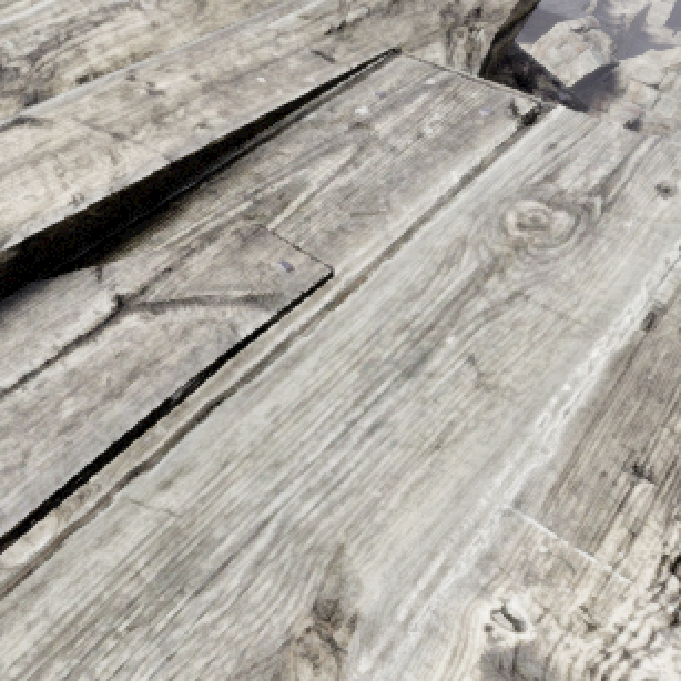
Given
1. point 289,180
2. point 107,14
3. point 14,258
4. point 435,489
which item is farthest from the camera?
point 107,14

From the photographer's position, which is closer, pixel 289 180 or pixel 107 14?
pixel 289 180

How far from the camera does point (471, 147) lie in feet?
7.10

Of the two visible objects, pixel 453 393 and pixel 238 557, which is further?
pixel 453 393

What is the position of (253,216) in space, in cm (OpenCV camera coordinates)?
(-25, -35, 193)

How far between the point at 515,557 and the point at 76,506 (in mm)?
807

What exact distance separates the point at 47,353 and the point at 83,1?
5.84 ft

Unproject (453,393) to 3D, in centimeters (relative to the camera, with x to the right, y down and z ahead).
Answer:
(23, 10, 158)

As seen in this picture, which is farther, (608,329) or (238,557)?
(608,329)

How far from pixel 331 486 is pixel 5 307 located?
2.96ft

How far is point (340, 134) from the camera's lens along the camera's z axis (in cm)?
220

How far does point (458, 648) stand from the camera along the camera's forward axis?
1237 mm

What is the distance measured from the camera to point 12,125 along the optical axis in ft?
6.60

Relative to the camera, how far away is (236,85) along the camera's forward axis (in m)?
2.27

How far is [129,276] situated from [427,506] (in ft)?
2.92

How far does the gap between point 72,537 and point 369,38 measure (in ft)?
6.72

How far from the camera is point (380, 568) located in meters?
1.33

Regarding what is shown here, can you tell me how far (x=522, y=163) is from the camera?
2118mm

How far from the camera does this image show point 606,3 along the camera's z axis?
23094 millimetres

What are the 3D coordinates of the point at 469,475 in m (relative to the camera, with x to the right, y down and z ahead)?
(0.24, 0.25, 1.45)

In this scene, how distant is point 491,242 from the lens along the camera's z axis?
74.3 inches

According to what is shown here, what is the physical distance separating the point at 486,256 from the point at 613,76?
51.9ft

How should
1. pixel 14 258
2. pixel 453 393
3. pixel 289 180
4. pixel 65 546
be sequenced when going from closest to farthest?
1. pixel 65 546
2. pixel 453 393
3. pixel 14 258
4. pixel 289 180
